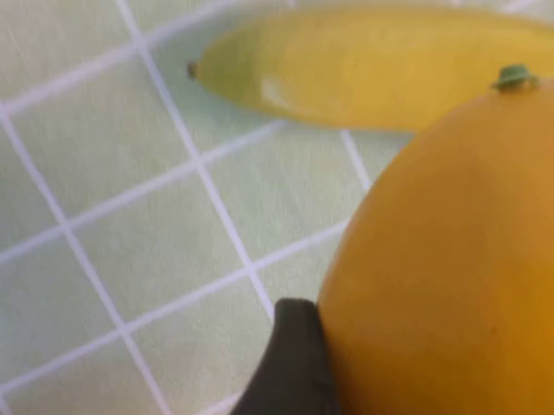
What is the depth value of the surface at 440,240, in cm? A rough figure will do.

The depth is 9 cm.

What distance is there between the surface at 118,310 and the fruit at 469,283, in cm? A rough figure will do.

Approximately 16 cm.

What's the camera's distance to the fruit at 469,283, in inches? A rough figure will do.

The camera is 3 in from the fruit at 469,283.

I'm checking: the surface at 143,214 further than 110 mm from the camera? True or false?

true

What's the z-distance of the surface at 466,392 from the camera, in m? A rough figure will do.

It's about 0.08 m away.

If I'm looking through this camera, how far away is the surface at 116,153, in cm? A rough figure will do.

The camera is 22 cm from the surface at 116,153.

